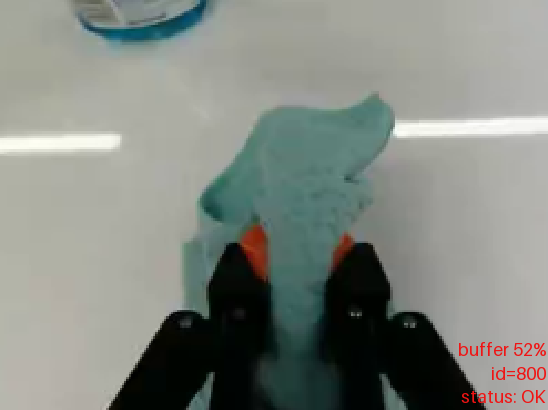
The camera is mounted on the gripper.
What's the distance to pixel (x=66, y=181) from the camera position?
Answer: Approximately 27.6 centimeters
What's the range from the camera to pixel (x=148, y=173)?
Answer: Approximately 27.6 centimeters
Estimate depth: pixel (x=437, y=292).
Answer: Approximately 25.2 centimeters
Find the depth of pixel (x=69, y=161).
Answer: Approximately 27.9 centimeters
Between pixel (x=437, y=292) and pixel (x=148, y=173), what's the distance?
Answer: Approximately 23.8 centimeters
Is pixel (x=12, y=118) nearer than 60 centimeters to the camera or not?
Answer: Yes
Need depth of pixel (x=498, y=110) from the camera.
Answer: Approximately 27.5 centimeters
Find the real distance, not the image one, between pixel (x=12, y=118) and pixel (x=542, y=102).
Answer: Approximately 44.7 centimeters
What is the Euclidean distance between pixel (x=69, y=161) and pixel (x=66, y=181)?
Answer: Approximately 1.7 centimeters
